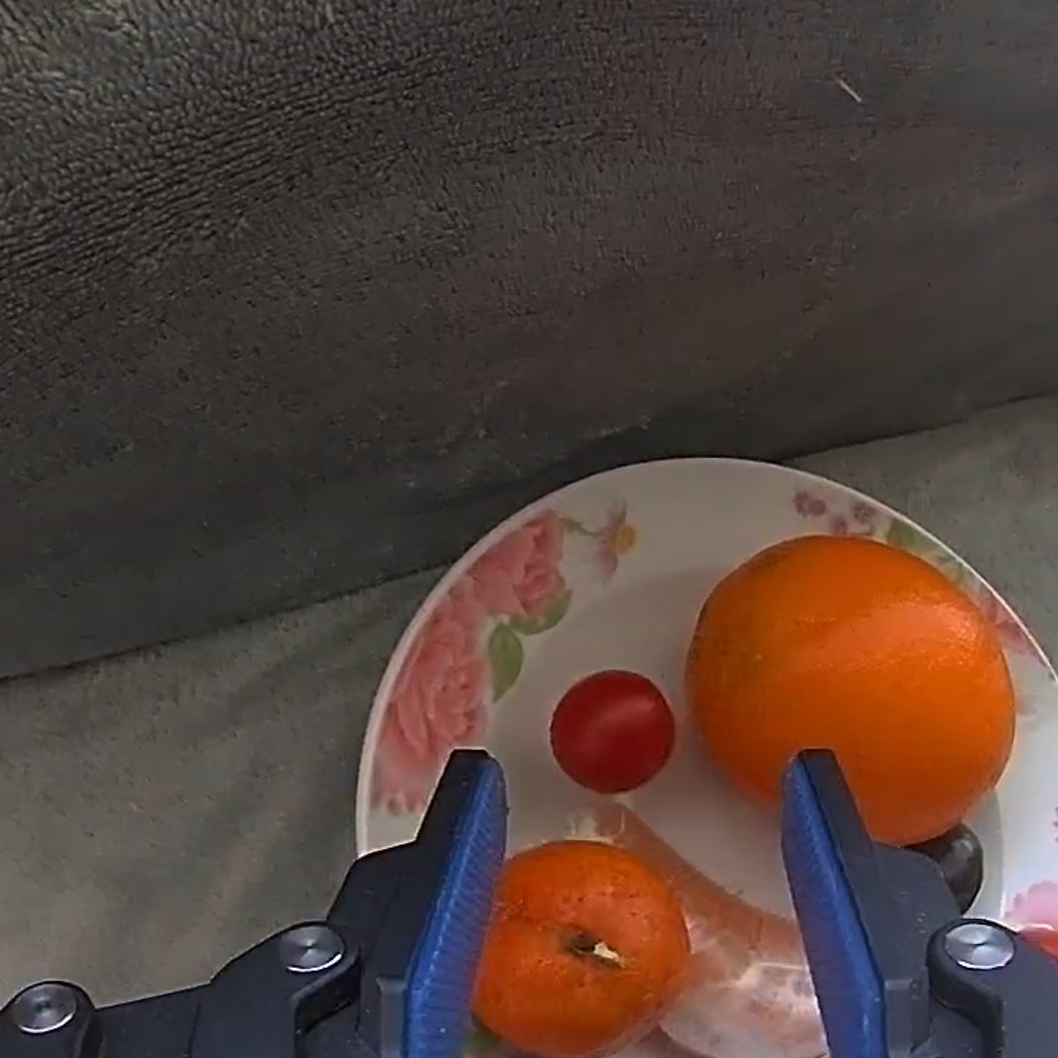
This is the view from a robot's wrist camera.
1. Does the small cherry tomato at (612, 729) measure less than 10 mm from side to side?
no
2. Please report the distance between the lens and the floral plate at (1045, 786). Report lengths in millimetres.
214 mm
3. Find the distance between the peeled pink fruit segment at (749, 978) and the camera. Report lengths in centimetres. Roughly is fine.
16 cm
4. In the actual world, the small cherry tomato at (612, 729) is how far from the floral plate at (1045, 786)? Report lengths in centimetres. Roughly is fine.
12 cm
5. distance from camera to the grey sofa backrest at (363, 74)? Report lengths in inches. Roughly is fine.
4 in
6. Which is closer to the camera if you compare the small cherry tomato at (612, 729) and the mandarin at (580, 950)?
the mandarin
